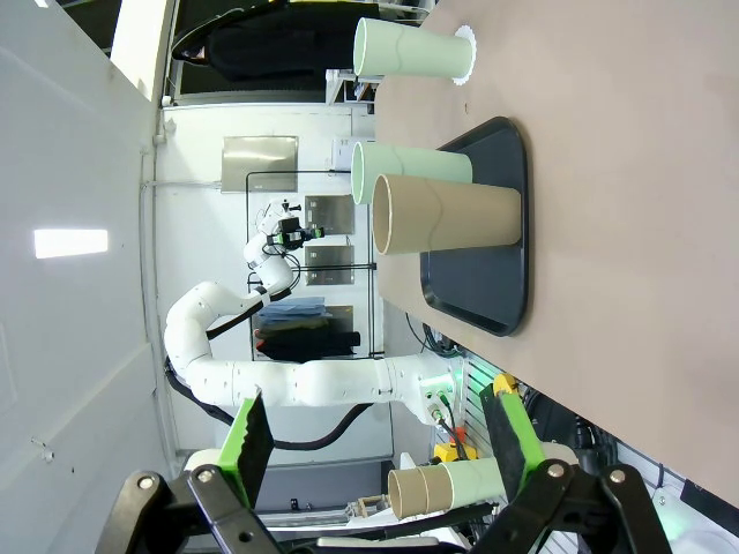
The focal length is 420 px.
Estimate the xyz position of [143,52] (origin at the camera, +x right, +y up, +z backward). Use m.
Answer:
(-2.472, 2.583, -3.581)

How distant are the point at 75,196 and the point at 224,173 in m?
2.118

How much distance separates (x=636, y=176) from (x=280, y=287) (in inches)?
40.94

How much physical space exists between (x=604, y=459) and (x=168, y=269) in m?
4.573

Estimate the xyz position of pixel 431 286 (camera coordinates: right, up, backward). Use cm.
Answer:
(10.6, 0.6, -73.9)

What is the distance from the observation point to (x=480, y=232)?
43.2cm

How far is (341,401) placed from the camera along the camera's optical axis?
0.943 metres

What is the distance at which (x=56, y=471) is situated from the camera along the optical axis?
1760 mm

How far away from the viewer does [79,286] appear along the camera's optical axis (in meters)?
2.444

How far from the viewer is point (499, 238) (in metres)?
0.444

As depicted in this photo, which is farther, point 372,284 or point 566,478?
point 372,284

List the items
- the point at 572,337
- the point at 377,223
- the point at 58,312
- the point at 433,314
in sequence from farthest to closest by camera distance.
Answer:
the point at 58,312
the point at 433,314
the point at 377,223
the point at 572,337

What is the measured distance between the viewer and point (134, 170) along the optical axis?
353.9cm

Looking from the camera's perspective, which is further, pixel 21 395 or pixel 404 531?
pixel 21 395

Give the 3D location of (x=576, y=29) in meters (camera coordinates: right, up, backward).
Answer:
(0.194, 0.247, -0.310)

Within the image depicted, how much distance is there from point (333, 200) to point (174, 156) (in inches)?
74.18

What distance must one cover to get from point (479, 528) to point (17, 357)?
7.370 feet

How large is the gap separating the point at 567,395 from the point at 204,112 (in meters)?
4.918

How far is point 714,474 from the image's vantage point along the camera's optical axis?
0.645 feet

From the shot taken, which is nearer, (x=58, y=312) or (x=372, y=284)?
(x=58, y=312)

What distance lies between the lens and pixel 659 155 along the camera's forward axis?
250 millimetres

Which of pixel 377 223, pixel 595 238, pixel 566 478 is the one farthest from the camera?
pixel 377 223

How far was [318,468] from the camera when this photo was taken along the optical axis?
5.017 metres
